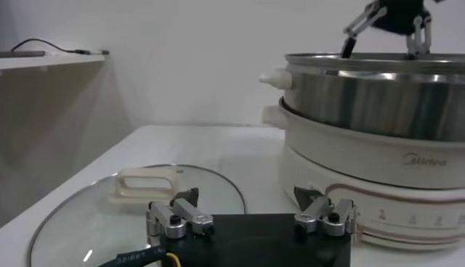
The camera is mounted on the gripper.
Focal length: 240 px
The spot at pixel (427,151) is 14.0 centimetres above the tabletop.
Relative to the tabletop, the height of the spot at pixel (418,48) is 23.3 centimetres.
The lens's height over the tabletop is 23.9 centimetres.
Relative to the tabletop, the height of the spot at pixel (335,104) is 17.6 centimetres.
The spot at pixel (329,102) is 17.7 centimetres above the tabletop.
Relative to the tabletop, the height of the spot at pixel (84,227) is 0.0 centimetres.
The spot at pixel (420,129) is 16.3 centimetres above the tabletop.
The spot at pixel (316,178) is 7.5 centimetres above the tabletop.
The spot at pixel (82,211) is 0.0 centimetres above the tabletop.
